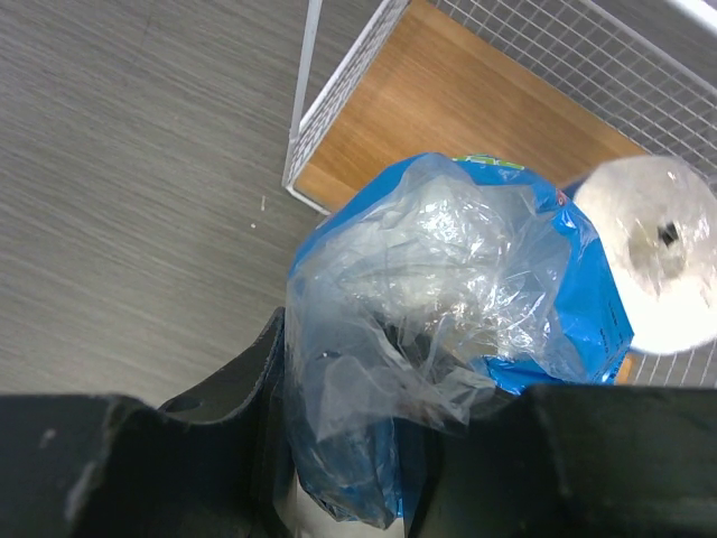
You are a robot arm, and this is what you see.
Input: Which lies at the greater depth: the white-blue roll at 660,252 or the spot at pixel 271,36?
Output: The spot at pixel 271,36.
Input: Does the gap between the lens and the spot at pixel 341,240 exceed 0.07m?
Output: Yep.
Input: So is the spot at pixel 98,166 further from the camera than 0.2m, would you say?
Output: Yep.
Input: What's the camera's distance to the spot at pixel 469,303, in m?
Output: 0.111m.
